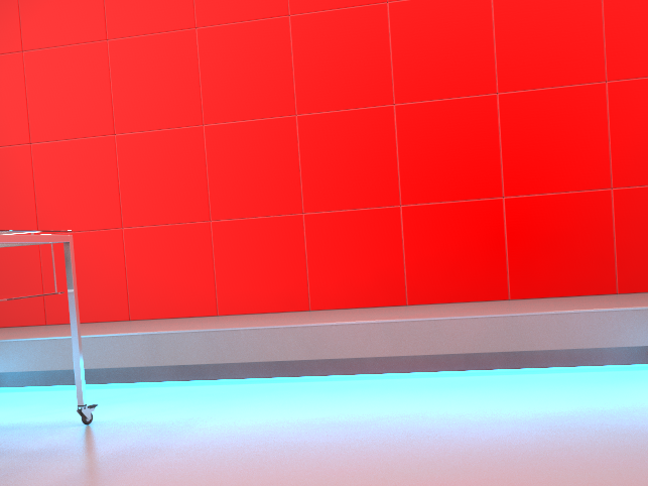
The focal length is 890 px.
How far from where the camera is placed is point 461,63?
4.42m

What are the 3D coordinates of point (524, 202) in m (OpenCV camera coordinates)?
(0.97, -0.19, 4.36)

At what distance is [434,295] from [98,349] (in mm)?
1653

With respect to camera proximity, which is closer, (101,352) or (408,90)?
(101,352)

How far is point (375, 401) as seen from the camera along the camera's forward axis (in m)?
3.21

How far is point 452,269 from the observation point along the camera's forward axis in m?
4.43

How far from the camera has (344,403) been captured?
321cm

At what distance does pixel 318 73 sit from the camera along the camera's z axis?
457 centimetres

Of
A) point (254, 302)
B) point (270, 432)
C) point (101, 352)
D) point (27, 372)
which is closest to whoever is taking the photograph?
point (270, 432)

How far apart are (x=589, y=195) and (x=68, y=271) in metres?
2.49

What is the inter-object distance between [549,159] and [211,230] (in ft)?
5.70

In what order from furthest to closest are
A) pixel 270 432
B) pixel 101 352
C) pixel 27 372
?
1. pixel 27 372
2. pixel 101 352
3. pixel 270 432

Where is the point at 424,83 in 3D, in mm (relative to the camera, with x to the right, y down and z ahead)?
(493, -780, 4457)

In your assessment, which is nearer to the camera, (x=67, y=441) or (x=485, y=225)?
(x=67, y=441)

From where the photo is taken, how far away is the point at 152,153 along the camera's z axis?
4750mm

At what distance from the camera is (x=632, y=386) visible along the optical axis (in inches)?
125

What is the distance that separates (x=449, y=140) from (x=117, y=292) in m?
1.93

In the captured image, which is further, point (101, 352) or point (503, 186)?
point (503, 186)

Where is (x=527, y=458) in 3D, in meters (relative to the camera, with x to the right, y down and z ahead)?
(0.52, 0.54, 2.25)

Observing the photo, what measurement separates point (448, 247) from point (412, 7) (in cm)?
119

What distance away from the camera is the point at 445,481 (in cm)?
208

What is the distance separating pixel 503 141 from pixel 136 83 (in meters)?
1.93

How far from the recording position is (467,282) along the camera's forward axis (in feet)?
14.5
